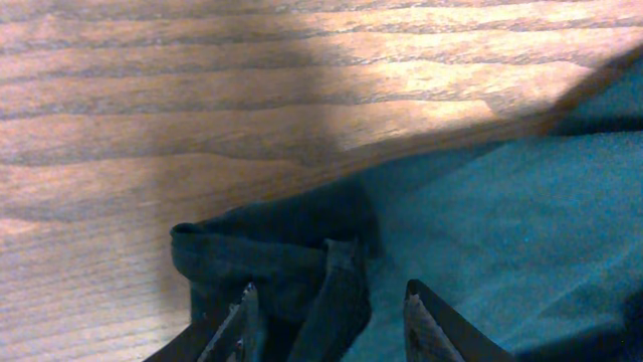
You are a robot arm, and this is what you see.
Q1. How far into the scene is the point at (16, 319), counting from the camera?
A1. 4.3 inches

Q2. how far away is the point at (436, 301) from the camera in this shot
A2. 3.1 inches

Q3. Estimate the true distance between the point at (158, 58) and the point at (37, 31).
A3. 1.5 inches

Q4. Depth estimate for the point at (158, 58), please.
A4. 4.5 inches

